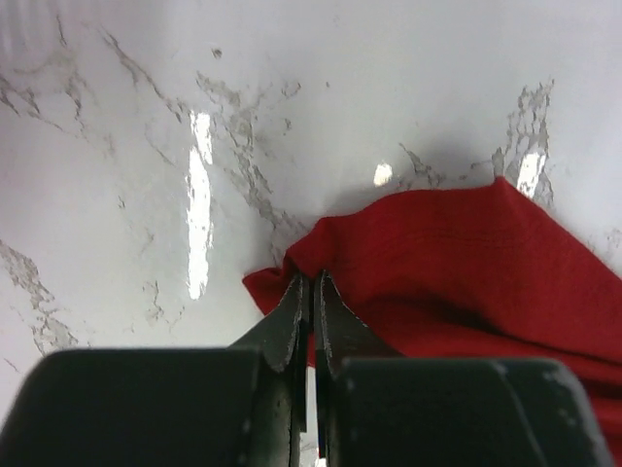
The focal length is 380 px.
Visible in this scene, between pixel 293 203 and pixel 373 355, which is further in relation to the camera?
pixel 293 203

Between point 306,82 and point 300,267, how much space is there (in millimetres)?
66

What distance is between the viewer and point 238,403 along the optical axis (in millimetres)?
32

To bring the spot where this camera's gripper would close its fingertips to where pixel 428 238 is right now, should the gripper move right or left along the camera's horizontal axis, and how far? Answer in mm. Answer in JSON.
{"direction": "right", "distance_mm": 44}

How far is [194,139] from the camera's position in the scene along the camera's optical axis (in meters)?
0.13

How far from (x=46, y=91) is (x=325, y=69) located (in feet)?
0.29

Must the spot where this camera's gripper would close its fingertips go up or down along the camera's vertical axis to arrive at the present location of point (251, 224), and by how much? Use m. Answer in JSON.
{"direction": "up", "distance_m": 0.023}

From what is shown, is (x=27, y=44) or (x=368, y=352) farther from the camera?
(x=27, y=44)

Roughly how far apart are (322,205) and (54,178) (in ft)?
0.31

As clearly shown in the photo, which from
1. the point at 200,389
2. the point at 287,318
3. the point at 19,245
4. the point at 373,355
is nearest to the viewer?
the point at 200,389

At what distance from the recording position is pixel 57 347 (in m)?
0.16

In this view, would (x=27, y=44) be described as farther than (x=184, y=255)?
No

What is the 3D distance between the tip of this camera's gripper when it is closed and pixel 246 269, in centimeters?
2.6

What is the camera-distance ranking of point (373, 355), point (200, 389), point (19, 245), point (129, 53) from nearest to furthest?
point (200, 389)
point (373, 355)
point (129, 53)
point (19, 245)

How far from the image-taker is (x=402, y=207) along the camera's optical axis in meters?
0.14

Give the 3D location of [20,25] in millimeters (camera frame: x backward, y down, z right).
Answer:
(-111, -62, -87)

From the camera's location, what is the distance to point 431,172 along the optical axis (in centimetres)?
14.1

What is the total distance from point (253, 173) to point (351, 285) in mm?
57

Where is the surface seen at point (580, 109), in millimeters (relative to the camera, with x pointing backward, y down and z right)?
(-137, -46, 96)

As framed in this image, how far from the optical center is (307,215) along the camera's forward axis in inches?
5.65

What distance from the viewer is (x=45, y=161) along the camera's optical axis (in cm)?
12.7

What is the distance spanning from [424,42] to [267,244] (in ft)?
0.29

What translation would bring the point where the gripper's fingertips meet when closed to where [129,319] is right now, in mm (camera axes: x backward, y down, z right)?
(-6, 16, -75)

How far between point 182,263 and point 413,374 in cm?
12.9

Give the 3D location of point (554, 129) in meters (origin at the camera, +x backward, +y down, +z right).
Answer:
(-0.139, -0.039, 0.088)

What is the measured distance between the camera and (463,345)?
0.482 feet

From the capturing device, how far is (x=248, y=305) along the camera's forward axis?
0.515ft
